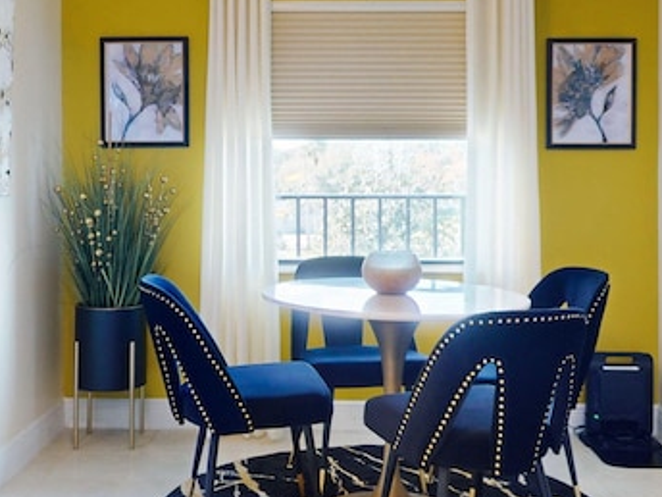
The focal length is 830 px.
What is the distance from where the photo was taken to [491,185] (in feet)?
13.5

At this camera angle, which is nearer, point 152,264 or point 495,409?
point 495,409

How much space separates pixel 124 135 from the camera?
4258 millimetres

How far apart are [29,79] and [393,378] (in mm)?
2158

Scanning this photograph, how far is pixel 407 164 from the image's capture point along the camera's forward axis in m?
4.35

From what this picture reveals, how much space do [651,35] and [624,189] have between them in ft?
2.64

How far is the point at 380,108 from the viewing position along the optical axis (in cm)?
420

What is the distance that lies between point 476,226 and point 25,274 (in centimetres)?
214

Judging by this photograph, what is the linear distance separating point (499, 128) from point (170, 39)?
174 cm

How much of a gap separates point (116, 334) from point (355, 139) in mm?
1512

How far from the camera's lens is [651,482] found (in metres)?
3.57

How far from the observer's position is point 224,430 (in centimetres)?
282

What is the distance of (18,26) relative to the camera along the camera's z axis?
364 cm

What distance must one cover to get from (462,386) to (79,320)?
2.24 m

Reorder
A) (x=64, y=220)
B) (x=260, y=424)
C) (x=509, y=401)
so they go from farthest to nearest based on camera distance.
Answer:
(x=64, y=220) > (x=260, y=424) > (x=509, y=401)

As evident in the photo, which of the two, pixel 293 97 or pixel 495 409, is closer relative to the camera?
pixel 495 409

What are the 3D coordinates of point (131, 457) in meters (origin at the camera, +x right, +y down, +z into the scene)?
(-0.91, 0.95, 3.94)

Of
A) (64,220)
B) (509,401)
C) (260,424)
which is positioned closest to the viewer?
(509,401)

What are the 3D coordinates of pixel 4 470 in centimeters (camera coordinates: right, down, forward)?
(-136, 92, 362)

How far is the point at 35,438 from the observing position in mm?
3978

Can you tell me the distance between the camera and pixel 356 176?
4.37 m

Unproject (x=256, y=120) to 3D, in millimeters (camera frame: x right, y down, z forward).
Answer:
(-371, -646, 4128)

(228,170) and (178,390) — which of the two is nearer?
(178,390)
